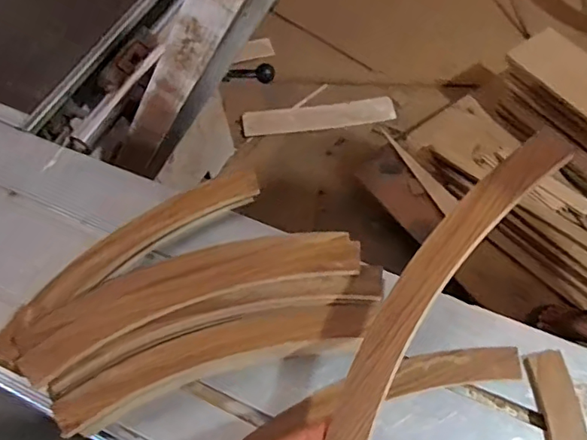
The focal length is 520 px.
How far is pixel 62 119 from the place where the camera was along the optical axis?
1.12 meters

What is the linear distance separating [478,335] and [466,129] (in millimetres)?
1260

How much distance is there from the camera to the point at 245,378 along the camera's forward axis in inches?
28.42

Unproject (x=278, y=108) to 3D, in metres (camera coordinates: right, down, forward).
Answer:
(-0.063, -0.461, 2.210)

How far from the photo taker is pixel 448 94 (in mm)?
2028

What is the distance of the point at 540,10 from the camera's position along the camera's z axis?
2.23 meters

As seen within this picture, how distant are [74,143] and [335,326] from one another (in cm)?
66.1

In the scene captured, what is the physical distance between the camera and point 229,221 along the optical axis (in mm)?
862

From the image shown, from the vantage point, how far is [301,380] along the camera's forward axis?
0.71 metres

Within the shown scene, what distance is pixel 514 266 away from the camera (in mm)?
1559

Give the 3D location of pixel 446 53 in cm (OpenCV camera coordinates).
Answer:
(67.7, -73.5, 232.9)

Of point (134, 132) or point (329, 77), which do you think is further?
point (329, 77)

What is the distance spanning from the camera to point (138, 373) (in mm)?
652

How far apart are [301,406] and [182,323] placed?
0.617 ft

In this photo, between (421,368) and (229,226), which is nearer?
(421,368)

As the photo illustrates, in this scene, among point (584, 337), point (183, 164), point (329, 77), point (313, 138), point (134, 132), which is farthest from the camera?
point (329, 77)

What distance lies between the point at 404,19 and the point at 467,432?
2203 mm

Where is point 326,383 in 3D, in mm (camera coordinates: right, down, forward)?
(46, 223, 701)

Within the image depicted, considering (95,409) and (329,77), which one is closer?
(95,409)

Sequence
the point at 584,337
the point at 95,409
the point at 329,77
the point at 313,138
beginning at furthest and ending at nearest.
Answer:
the point at 329,77
the point at 313,138
the point at 584,337
the point at 95,409

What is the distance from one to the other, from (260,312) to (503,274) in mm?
1117

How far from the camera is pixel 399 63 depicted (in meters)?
2.34

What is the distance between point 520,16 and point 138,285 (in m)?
2.19
